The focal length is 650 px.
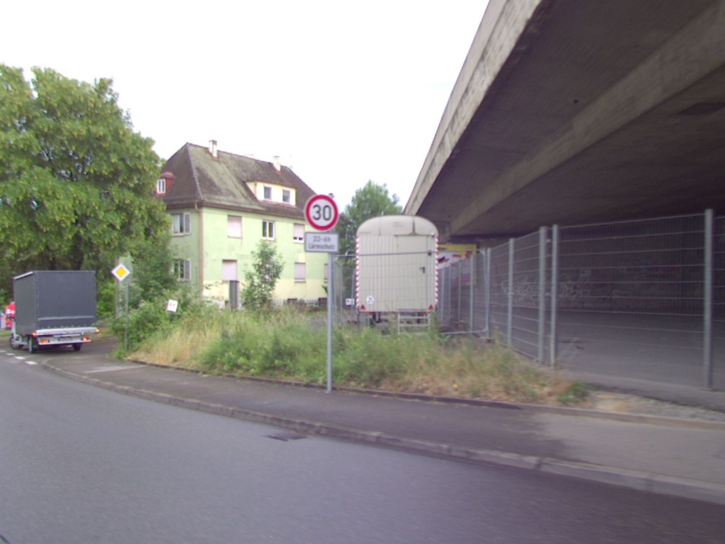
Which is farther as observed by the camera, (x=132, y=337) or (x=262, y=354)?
(x=132, y=337)

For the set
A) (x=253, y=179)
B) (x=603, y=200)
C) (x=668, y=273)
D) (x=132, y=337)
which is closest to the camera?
(x=132, y=337)

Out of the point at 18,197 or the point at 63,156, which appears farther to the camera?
the point at 63,156

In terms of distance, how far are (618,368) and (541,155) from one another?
10868 mm

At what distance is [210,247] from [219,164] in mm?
7911

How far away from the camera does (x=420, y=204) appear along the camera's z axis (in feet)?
110

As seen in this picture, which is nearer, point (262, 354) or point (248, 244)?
point (262, 354)

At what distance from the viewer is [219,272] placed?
42156 millimetres

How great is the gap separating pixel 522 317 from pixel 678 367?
114 inches

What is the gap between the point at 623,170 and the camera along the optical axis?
19021 mm

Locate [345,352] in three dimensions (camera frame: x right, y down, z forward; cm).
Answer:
(-31, 147, 1212)

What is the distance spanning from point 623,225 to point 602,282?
411cm

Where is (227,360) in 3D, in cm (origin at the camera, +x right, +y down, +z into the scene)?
(-287, 183, 1384)

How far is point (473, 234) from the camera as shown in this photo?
1601 inches

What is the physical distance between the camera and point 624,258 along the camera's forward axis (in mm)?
38969

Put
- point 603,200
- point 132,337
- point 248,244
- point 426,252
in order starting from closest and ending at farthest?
point 426,252 < point 132,337 < point 603,200 < point 248,244

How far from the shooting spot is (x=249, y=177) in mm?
48713

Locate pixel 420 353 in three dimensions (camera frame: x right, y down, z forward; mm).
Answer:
(957, 1289, 10588)

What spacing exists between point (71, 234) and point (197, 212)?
10498 mm

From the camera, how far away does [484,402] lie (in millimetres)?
8662

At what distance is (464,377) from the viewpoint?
947 cm

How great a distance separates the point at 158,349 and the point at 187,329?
121cm

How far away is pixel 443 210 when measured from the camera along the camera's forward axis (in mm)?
36650
